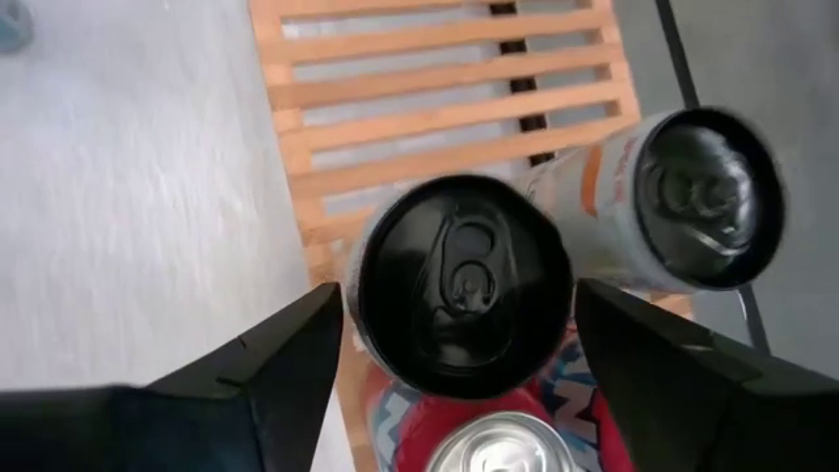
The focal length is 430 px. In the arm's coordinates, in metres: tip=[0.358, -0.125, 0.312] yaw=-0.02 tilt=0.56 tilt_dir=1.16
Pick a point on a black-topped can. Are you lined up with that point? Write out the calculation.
Black-topped can: at (456, 278)
Spot straight below the gripper: (459, 308)
Offset right in the image ≈ -0.003 m
Offset up in the image ≈ 0.008 m
Image right, in the arm's axes = (cos(yaw), sin(yaw)) = (cos(-0.02), sin(-0.02)) = (1.000, -0.020)
Image up, in the arm's axes = (-sin(yaw), cos(yaw)) = (0.020, 1.000)
Move = offset right * image right + offset up * image up = -0.003 * (1.000, -0.020) + 0.008 * (0.020, 1.000) = (-0.003, 0.008) m
Goal = tip + move = (0.358, -0.125) + (-0.003, 0.008) = (0.355, -0.117) m
Length of the move = sqrt((-0.003)^2 + 0.008^2) = 0.009 m
Lined up (within 0.02 m)? 0.009 < 0.02, so yes
